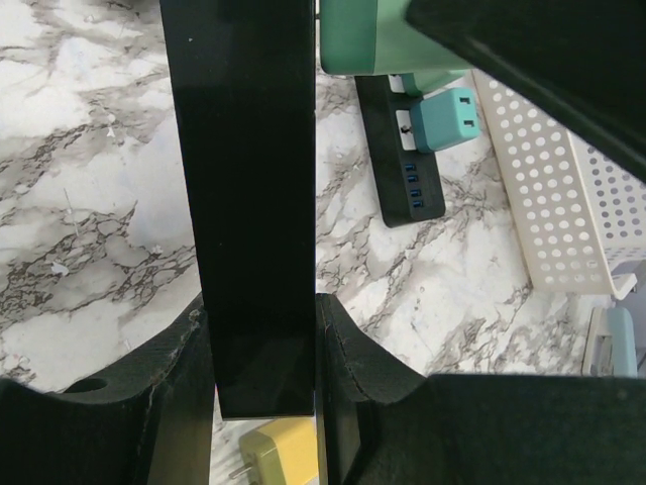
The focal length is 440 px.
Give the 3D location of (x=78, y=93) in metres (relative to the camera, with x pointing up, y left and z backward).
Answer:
(0.088, 0.144, -0.246)

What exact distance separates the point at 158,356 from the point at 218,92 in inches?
2.23

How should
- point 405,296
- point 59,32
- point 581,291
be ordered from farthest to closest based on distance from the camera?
1. point 581,291
2. point 405,296
3. point 59,32

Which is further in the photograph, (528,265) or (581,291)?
(528,265)

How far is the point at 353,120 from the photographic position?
0.381 m

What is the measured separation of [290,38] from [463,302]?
40.0 centimetres

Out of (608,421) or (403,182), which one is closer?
(608,421)

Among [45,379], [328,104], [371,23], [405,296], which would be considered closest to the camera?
[371,23]

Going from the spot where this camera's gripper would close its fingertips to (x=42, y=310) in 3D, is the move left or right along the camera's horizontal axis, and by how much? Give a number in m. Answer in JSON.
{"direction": "left", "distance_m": 0.133}

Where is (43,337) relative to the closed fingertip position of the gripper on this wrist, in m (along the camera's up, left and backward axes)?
(-0.031, 0.132, -0.074)

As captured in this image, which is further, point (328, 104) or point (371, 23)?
point (328, 104)

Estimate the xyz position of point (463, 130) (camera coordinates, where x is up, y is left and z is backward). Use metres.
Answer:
(0.086, -0.108, -0.344)

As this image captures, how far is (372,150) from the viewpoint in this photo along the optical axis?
386 mm

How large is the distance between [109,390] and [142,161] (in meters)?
0.227

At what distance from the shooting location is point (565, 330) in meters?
0.567

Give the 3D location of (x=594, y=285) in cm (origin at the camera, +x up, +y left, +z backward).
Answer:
(-4.4, -27.7, -46.5)

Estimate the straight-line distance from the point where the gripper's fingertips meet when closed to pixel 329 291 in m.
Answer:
0.198

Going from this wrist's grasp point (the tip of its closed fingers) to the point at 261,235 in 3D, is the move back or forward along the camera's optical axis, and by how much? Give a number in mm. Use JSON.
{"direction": "back", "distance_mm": 38}

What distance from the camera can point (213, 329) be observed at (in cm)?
12.0

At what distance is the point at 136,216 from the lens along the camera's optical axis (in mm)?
259

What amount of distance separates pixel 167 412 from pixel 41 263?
200 mm

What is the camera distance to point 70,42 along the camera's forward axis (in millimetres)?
247

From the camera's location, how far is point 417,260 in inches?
16.17

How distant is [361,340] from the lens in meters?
0.100

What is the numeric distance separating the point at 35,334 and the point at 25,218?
0.063m

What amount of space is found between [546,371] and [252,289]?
0.516m

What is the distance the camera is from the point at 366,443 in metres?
0.059
